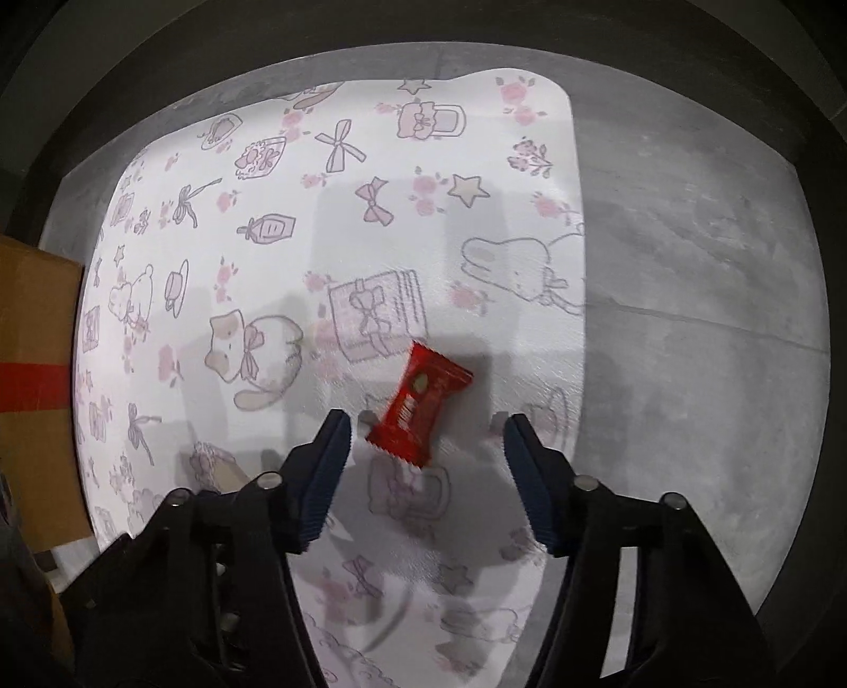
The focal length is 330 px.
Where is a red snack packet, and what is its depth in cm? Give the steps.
Location: (417, 405)
Opposite edges: (392, 455), (444, 357)
Size in pixels = √((444 − 392)² + (455 − 357)²) = 111 px
Actual size ≈ 4.0 cm
Depth = focal length × actual size / size in pixels = 330 × 4.0 / 111 = 11.9 cm
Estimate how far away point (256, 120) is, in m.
0.157
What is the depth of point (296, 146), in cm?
14.9
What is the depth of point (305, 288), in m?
0.138
